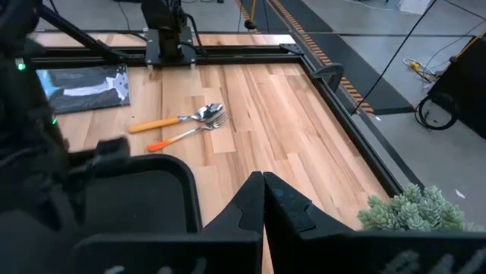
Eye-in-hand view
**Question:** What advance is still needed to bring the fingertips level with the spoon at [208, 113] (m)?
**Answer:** 0.41 metres

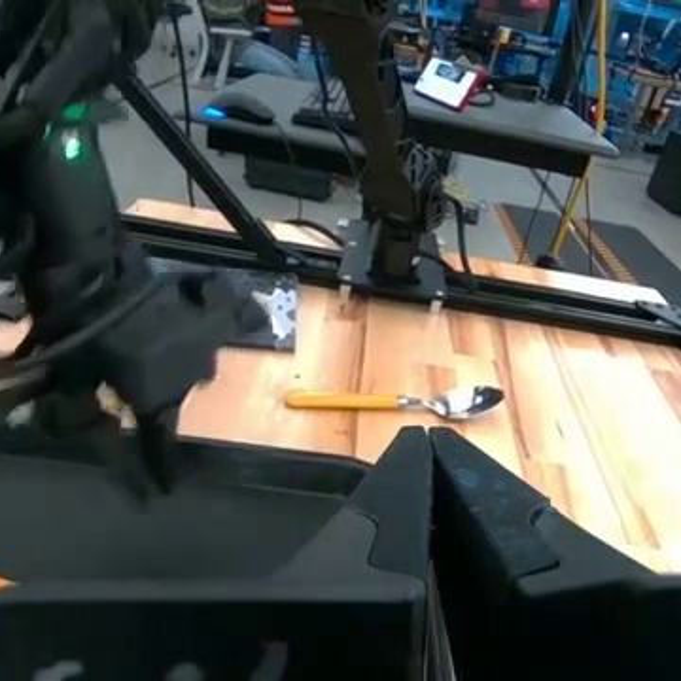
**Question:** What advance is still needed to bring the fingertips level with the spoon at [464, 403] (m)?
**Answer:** 0.39 metres

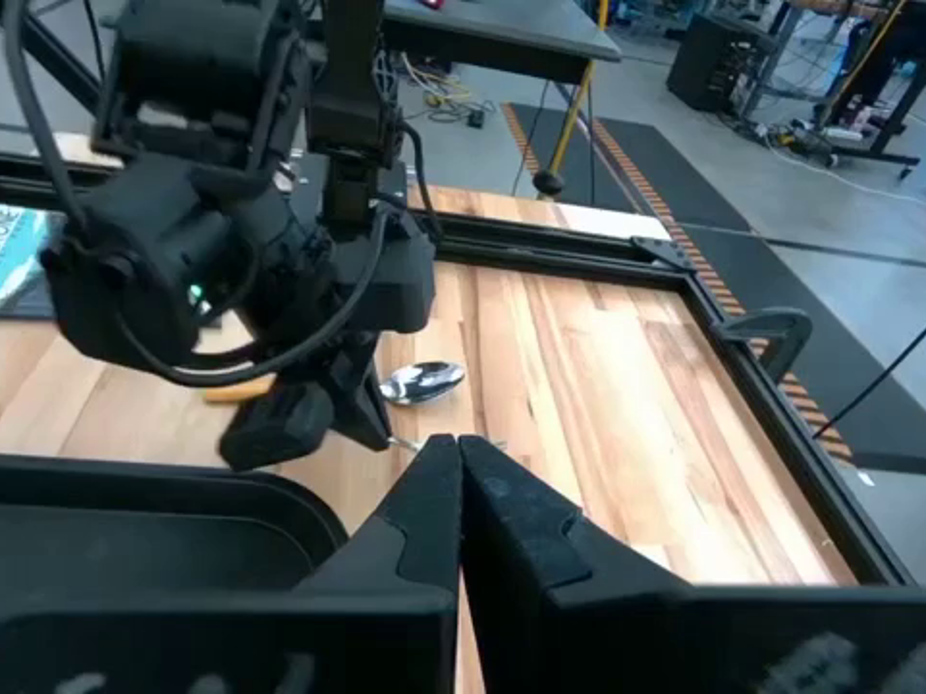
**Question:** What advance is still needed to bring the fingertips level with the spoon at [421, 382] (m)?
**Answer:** 0.34 metres

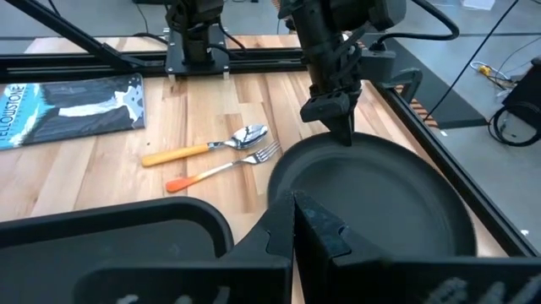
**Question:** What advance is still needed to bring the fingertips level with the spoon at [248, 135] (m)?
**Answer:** 0.31 metres

